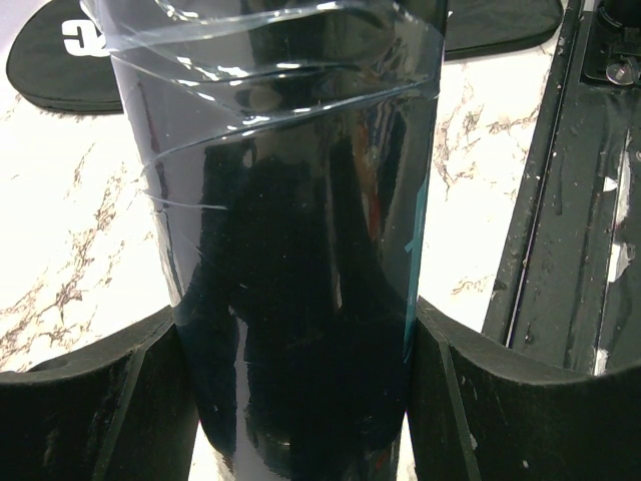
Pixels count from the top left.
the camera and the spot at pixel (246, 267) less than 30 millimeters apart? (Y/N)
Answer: N
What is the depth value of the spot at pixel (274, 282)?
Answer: Maybe 3.2 inches.
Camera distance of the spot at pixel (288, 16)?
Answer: Estimated at 2.4 inches.
